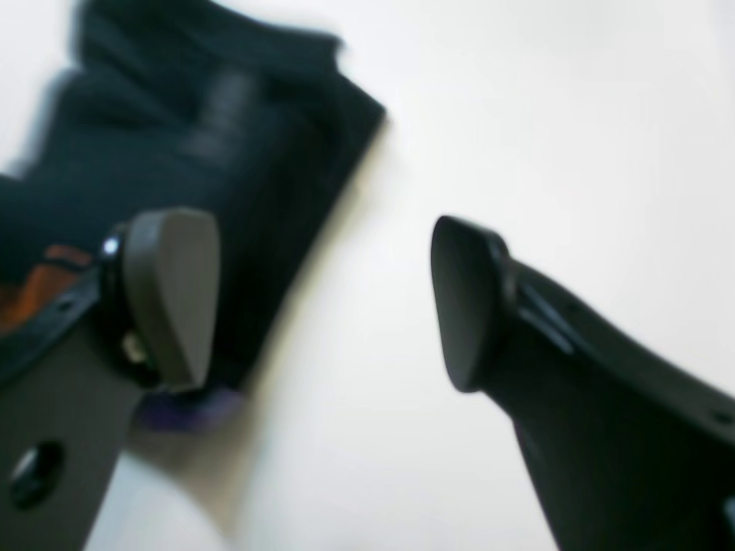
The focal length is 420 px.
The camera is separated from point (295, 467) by 189 mm.
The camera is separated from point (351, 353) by 207 mm.
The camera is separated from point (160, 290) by 73 mm.
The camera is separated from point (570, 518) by 72 mm.
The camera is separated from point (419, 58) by 271 mm.
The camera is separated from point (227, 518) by 181 mm.
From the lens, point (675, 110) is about 262 mm away.
